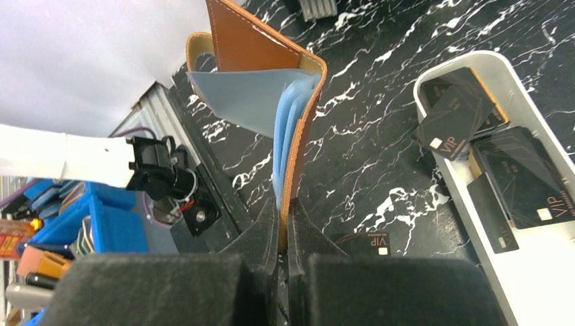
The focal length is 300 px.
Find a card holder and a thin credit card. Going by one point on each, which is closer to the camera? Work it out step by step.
Card holder: at (258, 56), depth ≈ 15.1 cm
Thin credit card: at (510, 154), depth ≈ 31.5 cm
Comparison: 15.1 < 31.5
Answer: card holder
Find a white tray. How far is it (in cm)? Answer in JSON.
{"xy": [529, 272], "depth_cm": 29.9}
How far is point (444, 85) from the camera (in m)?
0.36
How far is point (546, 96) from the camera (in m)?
0.37
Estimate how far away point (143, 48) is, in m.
0.65
